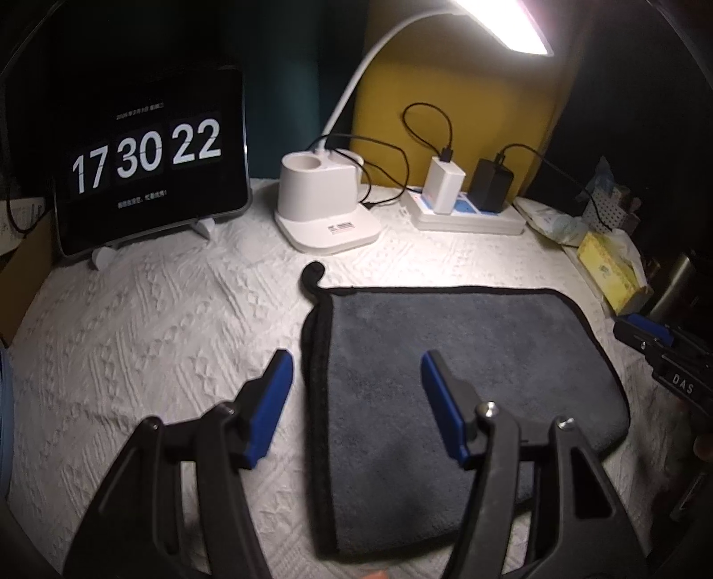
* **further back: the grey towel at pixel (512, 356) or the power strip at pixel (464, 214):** The power strip
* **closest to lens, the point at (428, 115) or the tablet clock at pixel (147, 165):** The tablet clock at pixel (147, 165)
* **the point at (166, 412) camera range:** 5.3 inches
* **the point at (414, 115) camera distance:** 11.5 inches
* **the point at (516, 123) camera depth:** 10.9 inches
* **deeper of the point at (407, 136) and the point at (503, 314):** The point at (407, 136)
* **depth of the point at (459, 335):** 8.3 inches
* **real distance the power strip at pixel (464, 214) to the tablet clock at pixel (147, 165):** 15.1 inches
